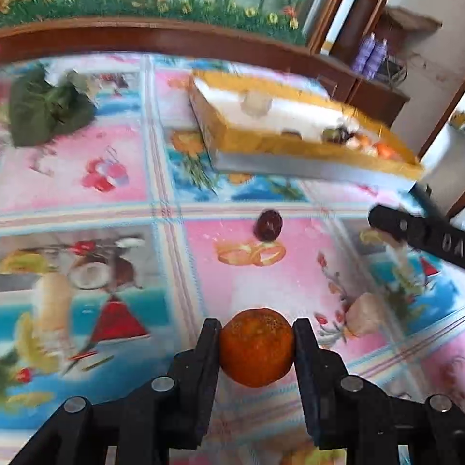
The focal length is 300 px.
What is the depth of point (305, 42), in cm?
114.0
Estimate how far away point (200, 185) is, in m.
0.245
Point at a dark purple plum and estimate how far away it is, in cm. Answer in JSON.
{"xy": [268, 225], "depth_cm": 21.6}
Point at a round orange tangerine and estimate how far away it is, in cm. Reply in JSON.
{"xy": [256, 347], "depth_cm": 10.4}
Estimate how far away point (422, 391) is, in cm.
17.9
